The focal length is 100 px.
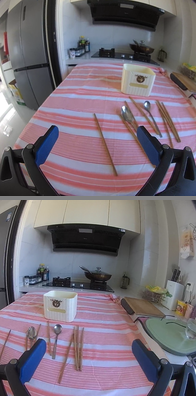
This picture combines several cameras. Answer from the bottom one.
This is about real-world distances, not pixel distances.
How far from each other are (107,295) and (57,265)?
93.5 centimetres

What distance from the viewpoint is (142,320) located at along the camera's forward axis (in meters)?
0.471

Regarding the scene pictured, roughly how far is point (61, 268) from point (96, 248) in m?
0.562

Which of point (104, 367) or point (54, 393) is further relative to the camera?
point (104, 367)

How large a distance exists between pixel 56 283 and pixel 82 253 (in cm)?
59.0

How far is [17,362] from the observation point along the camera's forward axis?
0.176 ft

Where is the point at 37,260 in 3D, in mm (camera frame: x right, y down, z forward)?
(-807, -536, 1181)

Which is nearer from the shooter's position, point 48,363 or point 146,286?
point 48,363

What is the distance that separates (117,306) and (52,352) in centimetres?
61.7

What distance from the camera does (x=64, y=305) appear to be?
0.462 m

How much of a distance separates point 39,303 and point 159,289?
38.20 inches

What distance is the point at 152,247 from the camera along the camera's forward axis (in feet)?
2.999

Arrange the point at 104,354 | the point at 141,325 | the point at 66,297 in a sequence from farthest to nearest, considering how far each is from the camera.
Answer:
the point at 66,297, the point at 141,325, the point at 104,354

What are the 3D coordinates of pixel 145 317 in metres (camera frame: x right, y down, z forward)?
(0.258, 0.097, 0.516)

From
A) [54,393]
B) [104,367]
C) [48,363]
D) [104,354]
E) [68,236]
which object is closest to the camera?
[54,393]

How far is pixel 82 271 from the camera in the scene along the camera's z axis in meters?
1.442

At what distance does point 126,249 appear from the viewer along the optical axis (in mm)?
1377

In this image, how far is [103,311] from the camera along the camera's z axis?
25.96 inches

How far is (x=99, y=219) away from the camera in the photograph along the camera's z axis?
0.915 m

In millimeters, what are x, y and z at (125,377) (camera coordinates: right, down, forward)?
(87, 224, 226)

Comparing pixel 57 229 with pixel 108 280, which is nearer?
pixel 57 229

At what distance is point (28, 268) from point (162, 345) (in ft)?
4.490

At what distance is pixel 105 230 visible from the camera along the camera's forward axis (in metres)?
0.985
